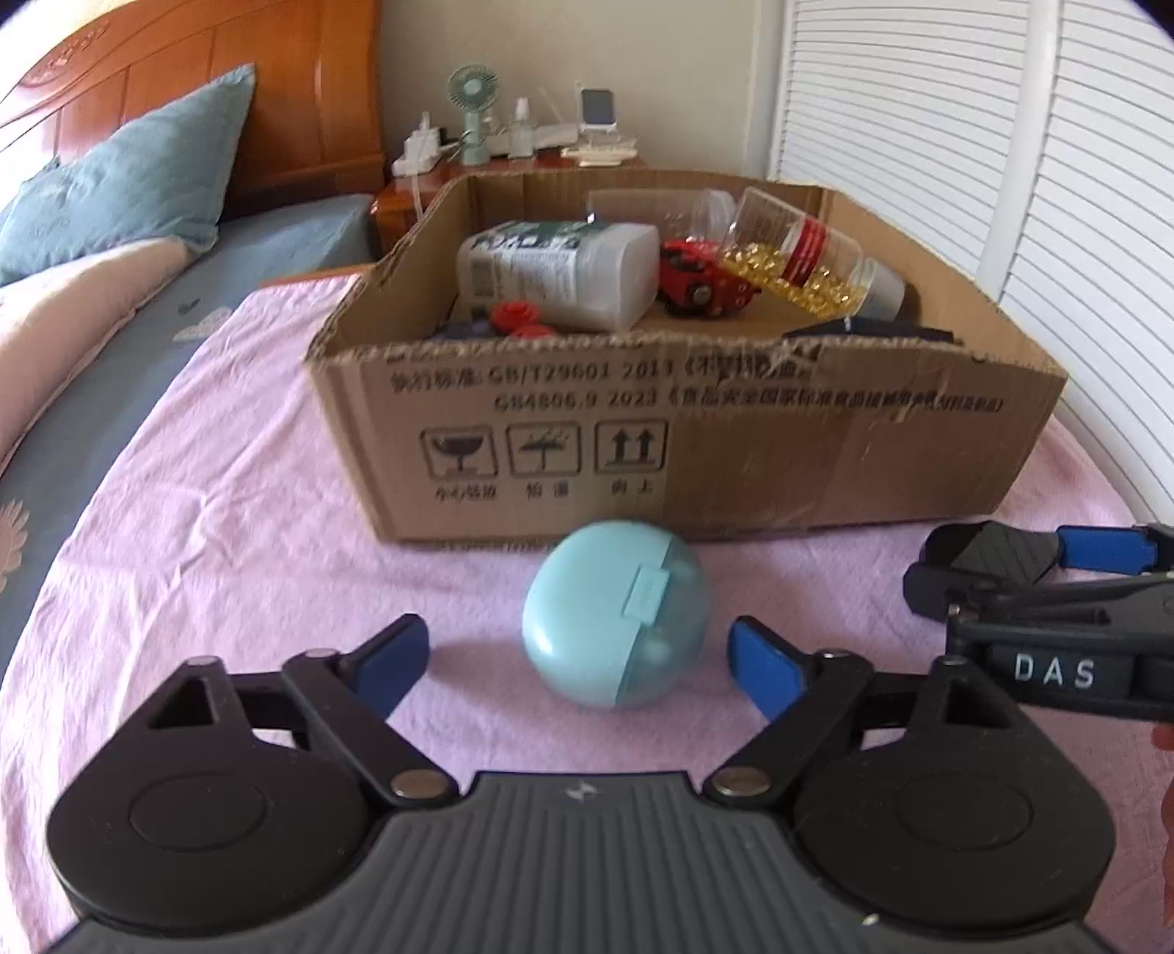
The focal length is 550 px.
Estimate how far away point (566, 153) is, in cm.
85.0
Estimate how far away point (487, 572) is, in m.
0.18
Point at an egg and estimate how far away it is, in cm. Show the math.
Location: (615, 613)
Opposite edges: (524, 604), (706, 624)
Size in the image = sqrt((706 - 524)**2 + (624 - 604)**2) = 183 px
Physical size ~ 5.0 cm
Distance from the camera = focal length * physical size / size in the image = 550 * 5.0 / 183 = 15.0 cm
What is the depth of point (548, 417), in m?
0.14
